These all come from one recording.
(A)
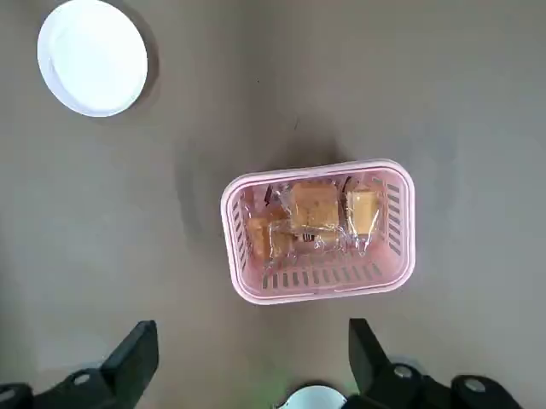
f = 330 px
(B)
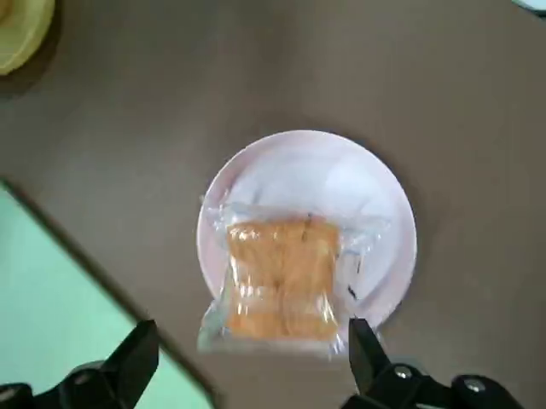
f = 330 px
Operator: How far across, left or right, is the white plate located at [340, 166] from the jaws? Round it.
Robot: Right 7 centimeters.
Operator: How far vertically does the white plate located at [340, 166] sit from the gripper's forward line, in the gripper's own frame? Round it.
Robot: Up 7 centimeters.
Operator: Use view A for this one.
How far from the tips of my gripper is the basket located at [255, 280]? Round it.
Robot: Around 39 centimeters.
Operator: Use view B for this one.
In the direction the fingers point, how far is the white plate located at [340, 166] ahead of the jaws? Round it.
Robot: Around 14 centimeters.
